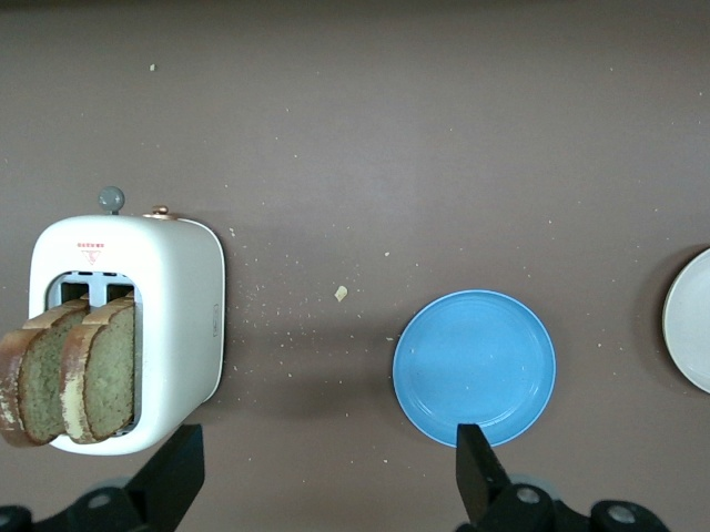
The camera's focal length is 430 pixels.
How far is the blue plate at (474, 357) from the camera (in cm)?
52.3
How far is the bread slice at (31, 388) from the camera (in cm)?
32.6
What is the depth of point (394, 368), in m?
0.517
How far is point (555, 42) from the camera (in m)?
0.514
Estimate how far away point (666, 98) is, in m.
0.517
